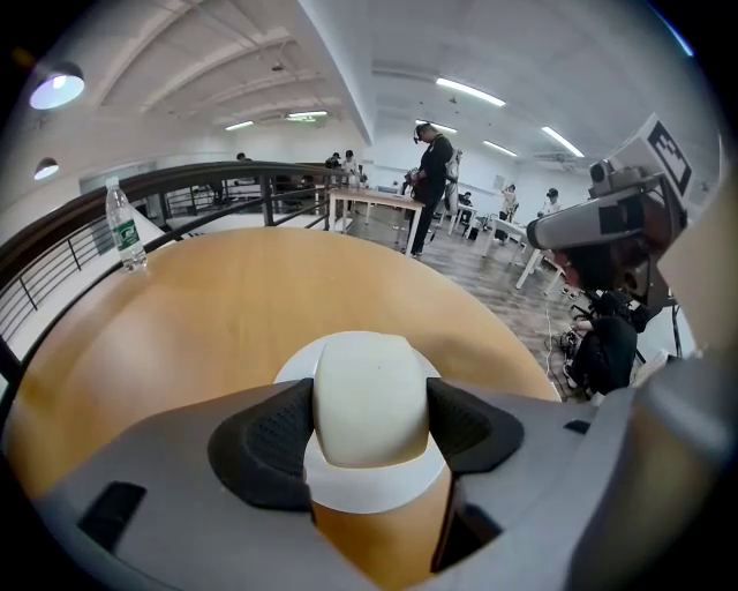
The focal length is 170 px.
<question>Give a pixel on a round wooden table, and its distance along the optical axis in millimetres. Don't guess: give 'N/A' if it isn't shown.</question>
<answer>(232, 300), 215 mm</answer>
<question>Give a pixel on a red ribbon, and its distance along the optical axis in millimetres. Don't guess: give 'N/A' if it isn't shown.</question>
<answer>N/A</answer>
